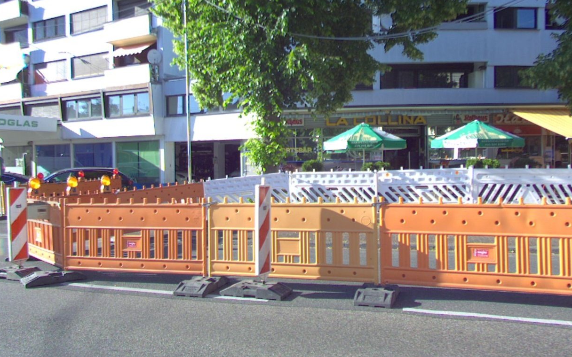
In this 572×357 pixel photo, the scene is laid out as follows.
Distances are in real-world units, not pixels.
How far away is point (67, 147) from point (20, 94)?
15.9 feet

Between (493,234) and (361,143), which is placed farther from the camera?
(361,143)

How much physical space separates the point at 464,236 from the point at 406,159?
20.6 metres

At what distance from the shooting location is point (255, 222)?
5880mm

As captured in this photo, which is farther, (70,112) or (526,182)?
(70,112)

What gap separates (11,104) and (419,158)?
25632 millimetres

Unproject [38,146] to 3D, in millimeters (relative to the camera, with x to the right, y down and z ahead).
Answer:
(-16097, -2039, 29889)

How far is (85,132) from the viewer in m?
26.8

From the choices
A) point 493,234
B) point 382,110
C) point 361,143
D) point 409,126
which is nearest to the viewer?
point 493,234

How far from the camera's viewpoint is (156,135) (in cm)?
2466

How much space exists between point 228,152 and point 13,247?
26.0m

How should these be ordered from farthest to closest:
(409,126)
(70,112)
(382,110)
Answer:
(70,112), (409,126), (382,110)

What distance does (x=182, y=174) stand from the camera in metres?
27.8

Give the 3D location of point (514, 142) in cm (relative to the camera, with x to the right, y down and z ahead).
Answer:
(807, -125, 1693)

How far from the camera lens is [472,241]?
17.1 feet

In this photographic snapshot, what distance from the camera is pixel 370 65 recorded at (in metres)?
13.0

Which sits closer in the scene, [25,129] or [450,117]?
[450,117]

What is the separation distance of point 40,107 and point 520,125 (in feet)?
89.3

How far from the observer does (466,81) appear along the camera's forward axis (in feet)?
76.3

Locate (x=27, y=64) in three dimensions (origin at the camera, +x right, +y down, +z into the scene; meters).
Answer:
(-17.18, -7.35, 30.25)

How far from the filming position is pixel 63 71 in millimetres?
28967

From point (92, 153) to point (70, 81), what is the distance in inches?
182

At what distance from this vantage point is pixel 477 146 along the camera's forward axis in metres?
16.9
